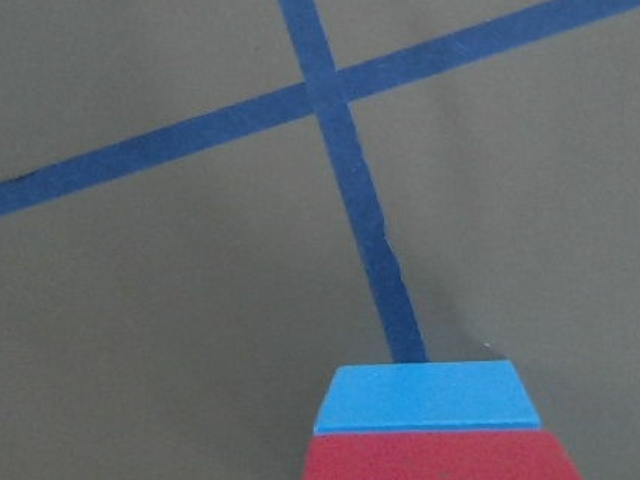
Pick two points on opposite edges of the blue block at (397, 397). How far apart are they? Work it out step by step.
Actual size: about 5.0 cm
Opposite edges: (324, 399), (527, 394)
Size in the image = sqrt((527 - 324)^2 + (399 - 394)^2) = 203 px
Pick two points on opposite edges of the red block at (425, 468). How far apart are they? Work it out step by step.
Actual size: about 5.2 cm
Opposite edges: (305, 468), (575, 468)
Size in the image = 575 - 305 = 270 px
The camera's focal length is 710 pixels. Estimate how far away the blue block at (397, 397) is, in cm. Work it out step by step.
Distance = focal length * actual size / size in the image = 710 * 5.0 / 203 = 17.5 cm
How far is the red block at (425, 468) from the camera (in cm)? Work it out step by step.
Distance = focal length * actual size / size in the image = 710 * 5.2 / 270 = 13.7 cm
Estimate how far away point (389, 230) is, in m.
0.207
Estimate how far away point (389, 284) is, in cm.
20.7
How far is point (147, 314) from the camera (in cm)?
21.0
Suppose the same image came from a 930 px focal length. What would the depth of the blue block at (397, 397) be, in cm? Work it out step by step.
Distance = focal length * actual size / size in the image = 930 * 5.0 / 203 = 22.9 cm
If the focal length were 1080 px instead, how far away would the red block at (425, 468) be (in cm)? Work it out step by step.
Distance = focal length * actual size / size in the image = 1080 * 5.2 / 270 = 20.8 cm
